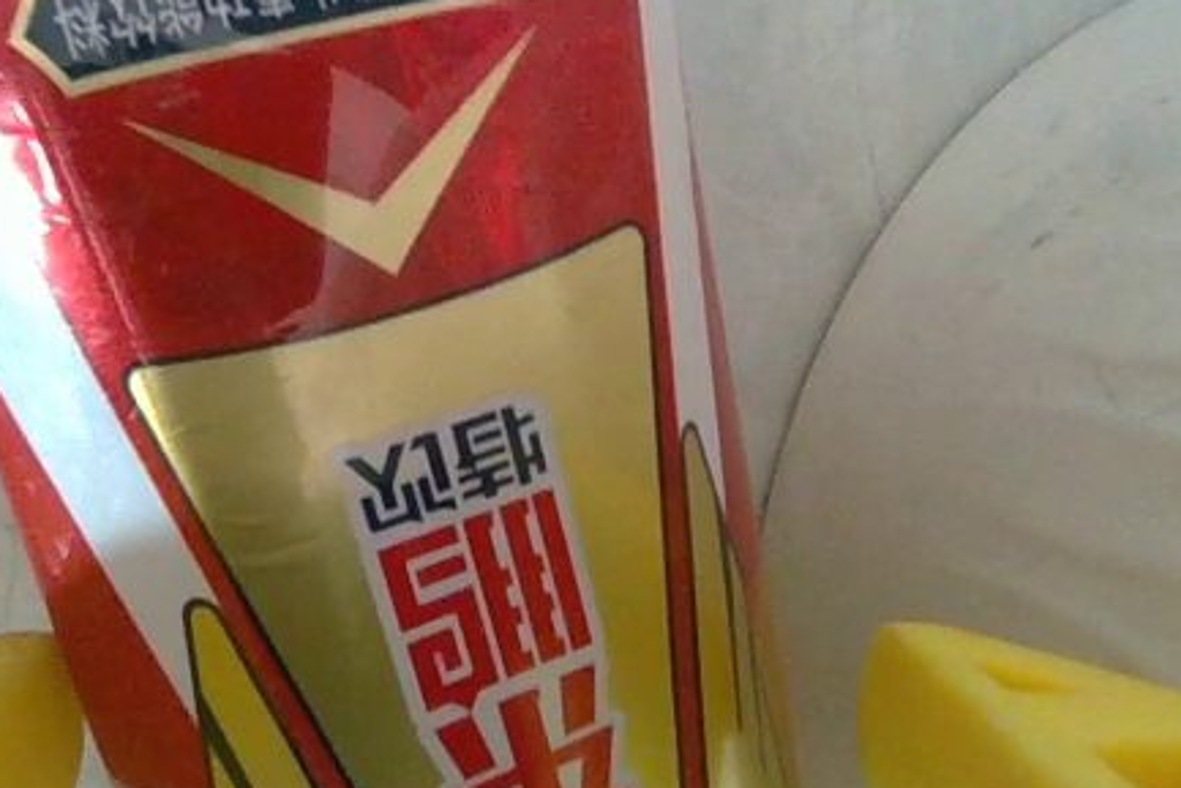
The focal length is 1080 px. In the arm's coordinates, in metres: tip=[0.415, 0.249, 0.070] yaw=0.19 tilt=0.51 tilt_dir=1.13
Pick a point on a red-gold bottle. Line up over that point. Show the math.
Red-gold bottle: pixel (383, 388)
Going straight down, the gripper lands at: (468, 685)
Offset right in the image ≈ -0.010 m
Offset up in the image ≈ 0.028 m
Image right, in the arm's axes = (cos(yaw), sin(yaw)) = (cos(0.19), sin(0.19)) = (0.982, 0.189)
Image up, in the arm's axes = (-sin(yaw), cos(yaw)) = (-0.189, 0.982)
Move = offset right × image right + offset up × image up = -0.010 × (0.982, 0.189) + 0.028 × (-0.189, 0.982) = (-0.015, 0.026) m
Target = tip + move = (0.415, 0.249) + (-0.015, 0.026) = (0.400, 0.275) m
Distance to move = √((-0.015)² + 0.026²) = 0.030 m
Lined up before moving (within 0.02 m)? 0.030 ≥ 0.02, so no
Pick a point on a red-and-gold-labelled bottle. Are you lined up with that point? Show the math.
Red-and-gold-labelled bottle: pixel (410, 443)
Going straight down, the gripper lands at: (468, 685)
Offset right in the image ≈ -0.008 m
Offset up in the image ≈ 0.025 m
Image right, in the arm's axes = (cos(yaw), sin(yaw)) = (cos(0.19), sin(0.19)) = (0.982, 0.189)
Image up, in the arm's axes = (-sin(yaw), cos(yaw)) = (-0.189, 0.982)
Move = offset right × image right + offset up × image up = -0.008 × (0.982, 0.189) + 0.025 × (-0.189, 0.982) = (-0.013, 0.023) m
Target = tip + move = (0.415, 0.249) + (-0.013, 0.023) = (0.402, 0.272) m
Distance to move = √((-0.013)² + 0.023²) = 0.026 m
Lined up (within 0.02 m)? 0.026 ≥ 0.02, so no
